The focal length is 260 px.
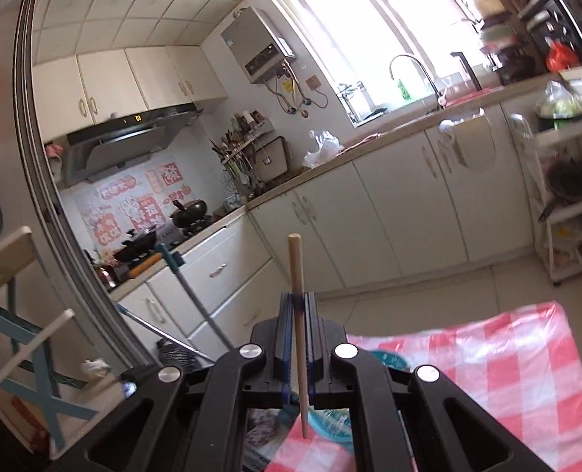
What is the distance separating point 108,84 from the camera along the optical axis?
112.6cm

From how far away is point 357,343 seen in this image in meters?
0.537

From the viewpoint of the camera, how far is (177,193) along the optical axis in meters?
1.845

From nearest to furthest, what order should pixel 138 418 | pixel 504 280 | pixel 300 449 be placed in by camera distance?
1. pixel 138 418
2. pixel 300 449
3. pixel 504 280

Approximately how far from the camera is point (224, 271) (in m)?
1.378

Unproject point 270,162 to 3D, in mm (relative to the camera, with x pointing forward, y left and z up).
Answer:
(1852, 152, 534)

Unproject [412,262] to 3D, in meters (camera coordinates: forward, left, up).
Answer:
(1.217, -0.615, -0.132)

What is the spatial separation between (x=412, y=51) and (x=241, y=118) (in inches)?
52.26

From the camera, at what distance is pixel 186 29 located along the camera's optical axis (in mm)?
1452

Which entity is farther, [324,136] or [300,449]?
[324,136]

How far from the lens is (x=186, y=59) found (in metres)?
1.635

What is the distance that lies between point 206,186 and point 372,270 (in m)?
1.468

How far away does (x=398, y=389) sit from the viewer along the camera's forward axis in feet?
0.204

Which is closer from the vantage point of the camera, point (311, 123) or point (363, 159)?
point (363, 159)

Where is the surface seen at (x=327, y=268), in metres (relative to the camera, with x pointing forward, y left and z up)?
(1.520, -0.213, -0.194)

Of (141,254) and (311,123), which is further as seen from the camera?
(311,123)

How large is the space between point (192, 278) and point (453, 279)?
131.4 centimetres

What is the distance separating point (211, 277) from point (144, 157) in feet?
3.669

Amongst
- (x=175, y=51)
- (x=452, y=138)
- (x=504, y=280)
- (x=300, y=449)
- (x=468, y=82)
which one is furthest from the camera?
(x=175, y=51)

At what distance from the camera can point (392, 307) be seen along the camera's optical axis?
4.014 ft

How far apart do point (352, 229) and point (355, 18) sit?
55.51 inches

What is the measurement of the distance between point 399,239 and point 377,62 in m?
1.137

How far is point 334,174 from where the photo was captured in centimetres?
121.9
